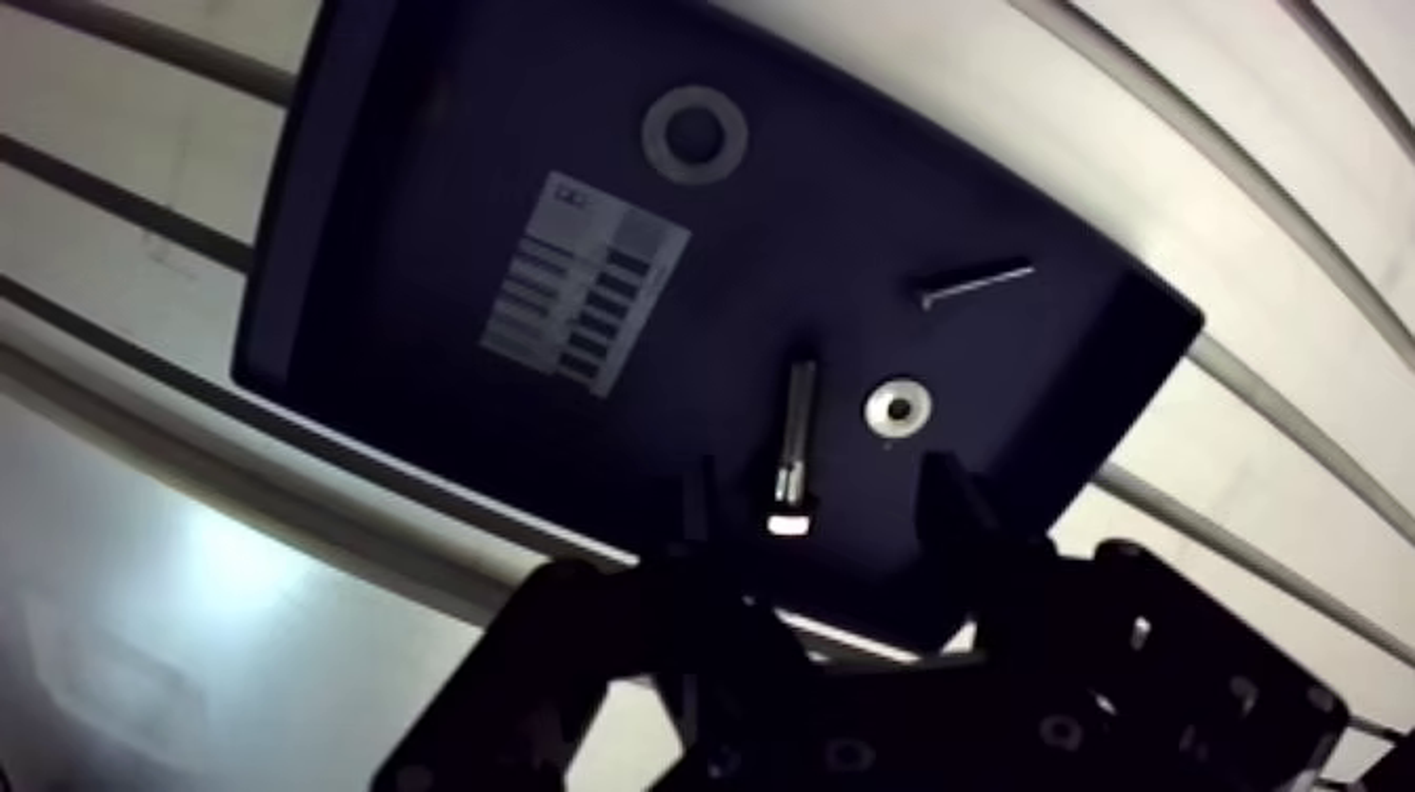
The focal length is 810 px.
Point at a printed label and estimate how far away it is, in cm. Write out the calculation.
Pixel: (586, 281)
Edges: (514, 257), (648, 315)
Size in the image = sqrt((648 - 514)^2 + (315 - 257)^2) = 146 px
Physical size: about 3.5 cm
Distance from the camera = focal length * physical size / size in the image = 810 * 3.5 / 146 = 19.4 cm
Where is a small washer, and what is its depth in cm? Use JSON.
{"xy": [900, 407], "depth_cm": 20.7}
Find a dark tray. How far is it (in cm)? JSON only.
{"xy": [422, 188], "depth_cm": 18.1}
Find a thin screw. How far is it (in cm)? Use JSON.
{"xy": [973, 285], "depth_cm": 18.6}
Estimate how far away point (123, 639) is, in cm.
26.5
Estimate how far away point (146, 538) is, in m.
0.235
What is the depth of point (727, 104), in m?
0.168
